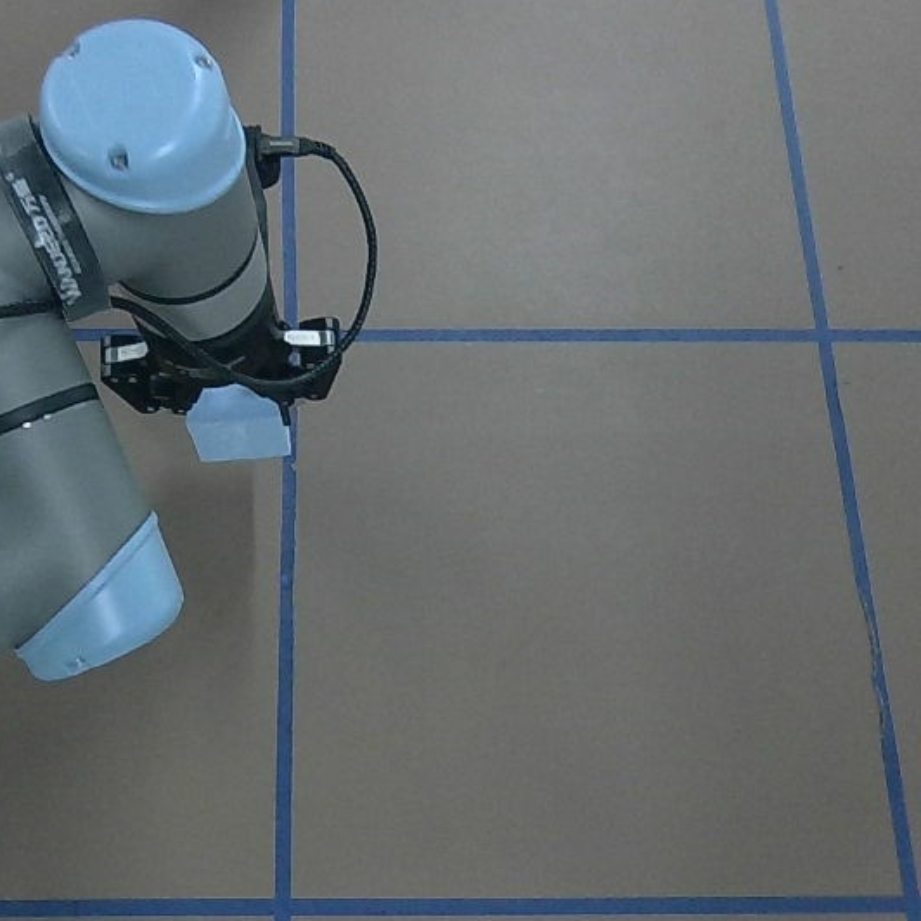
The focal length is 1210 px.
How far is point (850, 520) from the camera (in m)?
0.852
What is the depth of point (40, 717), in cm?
79.7
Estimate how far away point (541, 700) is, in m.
0.803
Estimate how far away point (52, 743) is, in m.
0.791
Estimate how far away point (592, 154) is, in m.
0.962
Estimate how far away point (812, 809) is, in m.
0.784
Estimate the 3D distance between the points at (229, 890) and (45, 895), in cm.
11.5
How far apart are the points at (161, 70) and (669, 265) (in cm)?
56.1
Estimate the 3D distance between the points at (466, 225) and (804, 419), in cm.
28.9
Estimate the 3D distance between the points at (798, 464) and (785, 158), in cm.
26.3
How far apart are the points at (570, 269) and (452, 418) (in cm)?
15.6
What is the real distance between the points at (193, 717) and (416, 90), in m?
0.531
